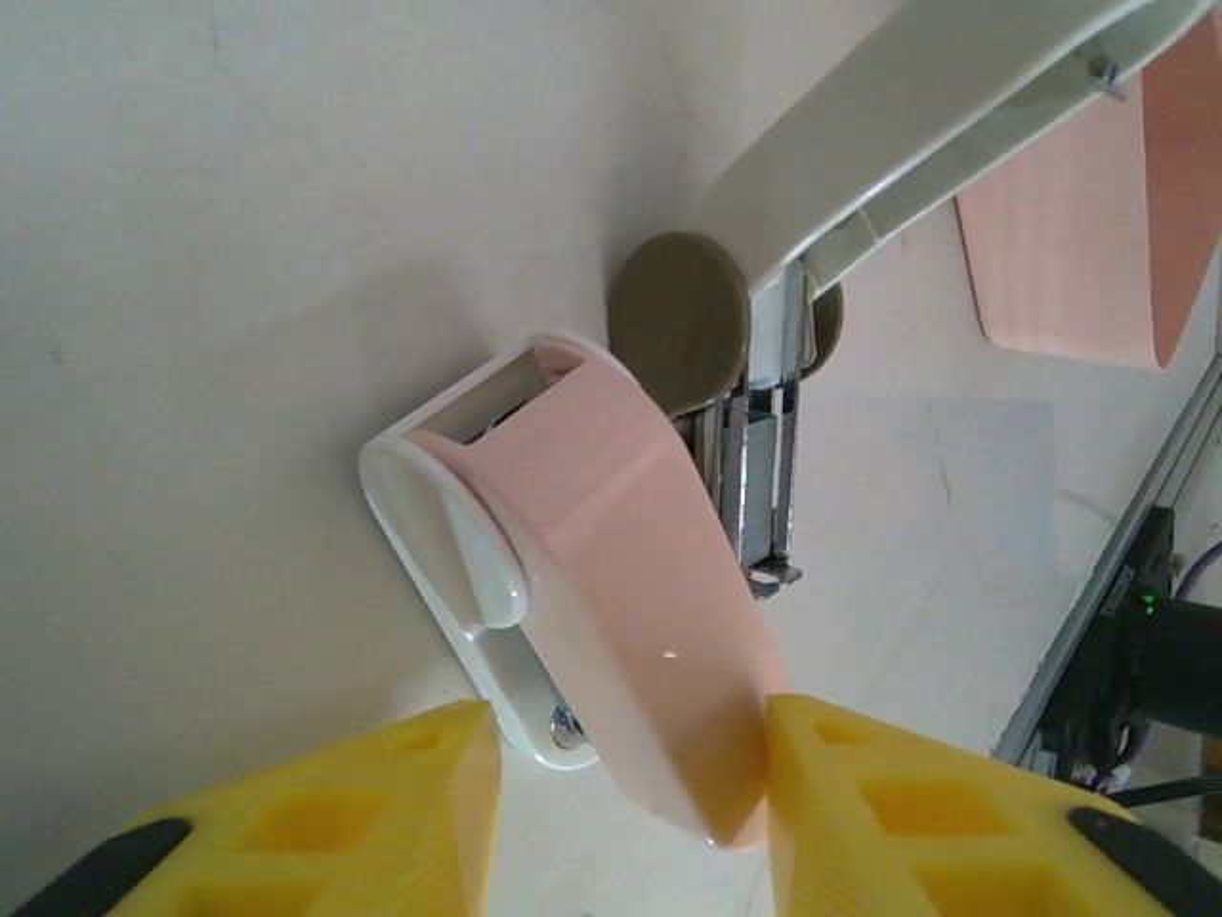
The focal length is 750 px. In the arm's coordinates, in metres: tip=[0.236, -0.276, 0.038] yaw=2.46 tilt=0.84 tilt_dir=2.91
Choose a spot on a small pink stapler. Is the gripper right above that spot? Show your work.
Small pink stapler: at (631, 593)
Spot straight below the gripper: (624, 736)
Error right in the picture ≈ -0.008 m
Error up in the picture ≈ 0.023 m
Picture right, in the arm's axes = (cos(yaw), sin(yaw)) = (cos(2.46), sin(2.46)) = (-0.777, 0.630)
Picture up, in the arm's axes = (-sin(yaw), cos(yaw)) = (-0.630, -0.777)
Move = error right · picture right + error up · picture up = -0.008 · (-0.777, 0.630) + 0.023 · (-0.630, -0.777) = (-0.008, -0.023) m
Target = tip + move = (0.236, -0.276) + (-0.008, -0.023) = (0.228, -0.299) m
Length of the move = √((-0.008)² + (-0.023)²) = 0.024 m
Lined up (within 0.02 m)? 0.024 ≥ 0.02, so no
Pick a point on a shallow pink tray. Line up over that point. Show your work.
Shallow pink tray: at (1070, 230)
Spot straight below the gripper: (624, 736)
Error right in the picture ≈ 0.150 m
Error up in the picture ≈ 0.078 m
Picture right, in the arm's axes = (cos(yaw), sin(yaw)) = (cos(2.46), sin(2.46)) = (-0.777, 0.630)
Picture up, in the arm's axes = (-sin(yaw), cos(yaw)) = (-0.630, -0.777)
Move = error right · picture right + error up · picture up = 0.150 · (-0.777, 0.630) + 0.078 · (-0.630, -0.777) = (-0.166, 0.034) m
Target = tip + move = (0.236, -0.276) + (-0.166, 0.034) = (0.070, -0.242) m
Length of the move = √((-0.166)² + 0.034²) = 0.169 m
Lined up already (within 0.02 m)? 0.169 ≥ 0.02, so no
